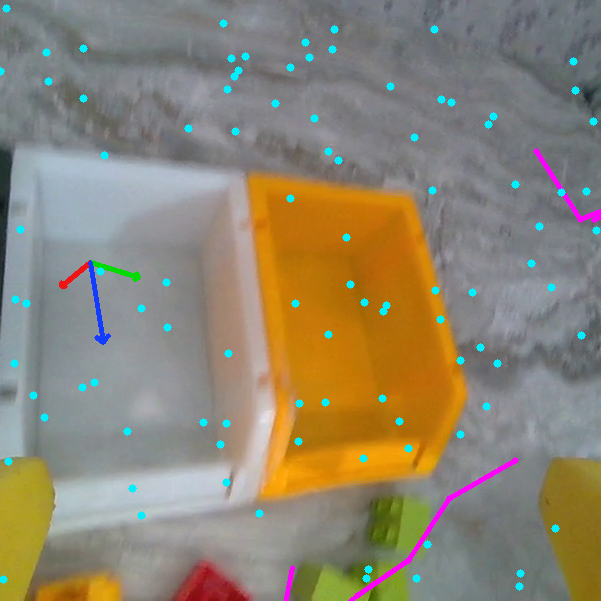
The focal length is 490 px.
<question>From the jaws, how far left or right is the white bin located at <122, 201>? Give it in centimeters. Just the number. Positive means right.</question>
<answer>-9.9</answer>
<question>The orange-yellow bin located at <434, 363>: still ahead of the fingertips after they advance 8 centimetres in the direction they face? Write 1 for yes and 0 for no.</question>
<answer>1</answer>
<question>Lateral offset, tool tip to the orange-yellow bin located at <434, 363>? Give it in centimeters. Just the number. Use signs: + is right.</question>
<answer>+8.6</answer>
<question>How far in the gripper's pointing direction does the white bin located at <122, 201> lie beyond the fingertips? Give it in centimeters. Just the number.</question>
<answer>20.8</answer>
